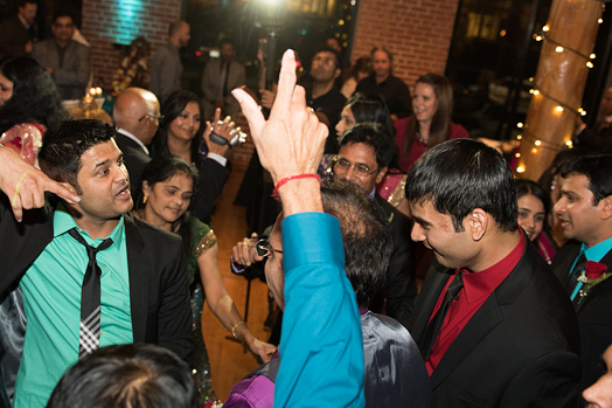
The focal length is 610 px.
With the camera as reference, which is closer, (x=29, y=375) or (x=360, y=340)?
(x=360, y=340)

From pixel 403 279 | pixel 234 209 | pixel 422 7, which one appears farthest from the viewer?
pixel 422 7

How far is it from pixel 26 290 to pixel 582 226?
208 cm

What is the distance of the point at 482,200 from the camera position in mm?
1707

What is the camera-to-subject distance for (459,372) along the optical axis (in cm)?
167

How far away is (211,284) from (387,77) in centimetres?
436

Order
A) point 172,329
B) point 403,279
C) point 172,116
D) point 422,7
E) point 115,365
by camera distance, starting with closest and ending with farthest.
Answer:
1. point 115,365
2. point 172,329
3. point 403,279
4. point 172,116
5. point 422,7

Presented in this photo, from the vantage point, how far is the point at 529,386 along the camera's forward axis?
5.01 feet

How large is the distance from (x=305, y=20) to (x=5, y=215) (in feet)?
24.0

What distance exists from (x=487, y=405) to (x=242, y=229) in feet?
14.9

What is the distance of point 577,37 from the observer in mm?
4904

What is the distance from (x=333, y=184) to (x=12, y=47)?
7413 mm

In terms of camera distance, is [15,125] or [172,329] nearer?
[172,329]

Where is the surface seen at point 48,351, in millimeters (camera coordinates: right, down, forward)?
(-834, 477, 1921)

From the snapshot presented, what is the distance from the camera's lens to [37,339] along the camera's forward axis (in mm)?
1947

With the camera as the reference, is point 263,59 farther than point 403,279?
Yes

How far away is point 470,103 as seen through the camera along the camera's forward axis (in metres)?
9.09

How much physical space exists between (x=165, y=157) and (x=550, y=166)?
9.96 feet

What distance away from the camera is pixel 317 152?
911mm

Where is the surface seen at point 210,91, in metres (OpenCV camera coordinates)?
(-1.23, -1.45, 7.85)

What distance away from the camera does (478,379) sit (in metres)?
1.63

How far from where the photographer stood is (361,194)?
5.27ft

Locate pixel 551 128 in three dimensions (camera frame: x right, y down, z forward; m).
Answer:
(1.94, -0.60, 5.05)
